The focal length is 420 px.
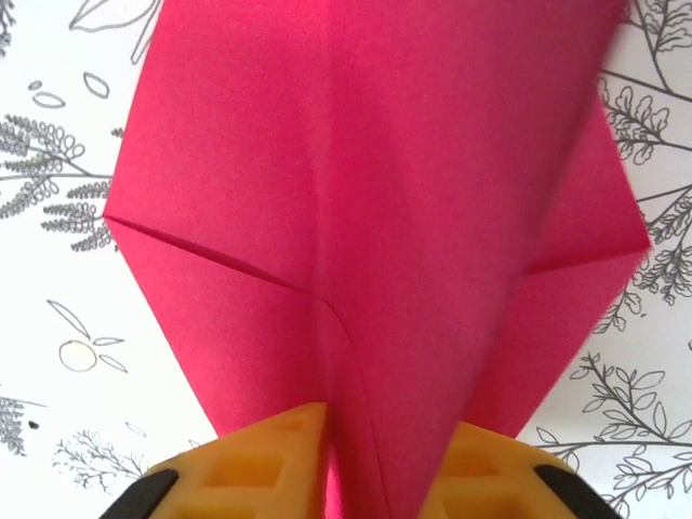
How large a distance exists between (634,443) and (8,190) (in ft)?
0.470

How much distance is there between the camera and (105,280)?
0.089 meters

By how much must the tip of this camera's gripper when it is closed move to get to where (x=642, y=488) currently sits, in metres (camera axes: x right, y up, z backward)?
(0.065, -0.016, -0.001)

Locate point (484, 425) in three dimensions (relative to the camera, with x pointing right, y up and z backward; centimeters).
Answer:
(2.8, -3.5, -8.8)

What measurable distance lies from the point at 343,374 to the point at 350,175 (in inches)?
1.57

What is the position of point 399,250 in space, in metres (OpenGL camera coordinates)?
(0.009, 0.002, -0.078)

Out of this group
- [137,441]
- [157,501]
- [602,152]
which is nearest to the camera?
[157,501]

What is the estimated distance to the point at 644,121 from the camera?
7.5cm

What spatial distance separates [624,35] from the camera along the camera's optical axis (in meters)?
0.072

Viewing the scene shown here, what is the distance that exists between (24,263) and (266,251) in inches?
2.11

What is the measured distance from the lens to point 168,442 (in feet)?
0.322

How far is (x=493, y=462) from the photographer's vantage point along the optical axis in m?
0.065

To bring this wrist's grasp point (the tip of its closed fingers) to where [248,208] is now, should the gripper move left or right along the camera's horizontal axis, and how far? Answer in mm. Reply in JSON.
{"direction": "left", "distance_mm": 21}

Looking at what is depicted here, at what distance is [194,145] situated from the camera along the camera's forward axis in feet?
0.258

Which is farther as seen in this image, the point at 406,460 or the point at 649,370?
the point at 649,370

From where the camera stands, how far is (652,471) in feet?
0.304

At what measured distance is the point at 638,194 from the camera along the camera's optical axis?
0.258ft

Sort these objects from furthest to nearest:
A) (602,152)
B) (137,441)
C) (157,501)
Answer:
1. (137,441)
2. (602,152)
3. (157,501)

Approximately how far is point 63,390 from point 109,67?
0.236 feet

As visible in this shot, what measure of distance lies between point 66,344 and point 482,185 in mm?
95

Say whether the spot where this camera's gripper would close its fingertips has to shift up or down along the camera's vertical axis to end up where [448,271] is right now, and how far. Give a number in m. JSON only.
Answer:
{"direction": "up", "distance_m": 0.033}

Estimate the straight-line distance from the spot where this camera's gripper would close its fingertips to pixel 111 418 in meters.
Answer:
0.057

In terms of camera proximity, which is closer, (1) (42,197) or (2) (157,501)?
(2) (157,501)

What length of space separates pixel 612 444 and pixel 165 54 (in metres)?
0.121

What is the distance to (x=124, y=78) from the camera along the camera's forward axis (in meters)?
0.079

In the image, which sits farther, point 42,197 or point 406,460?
point 42,197

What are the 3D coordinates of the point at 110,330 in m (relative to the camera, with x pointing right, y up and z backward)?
(-0.052, -0.016, -0.092)
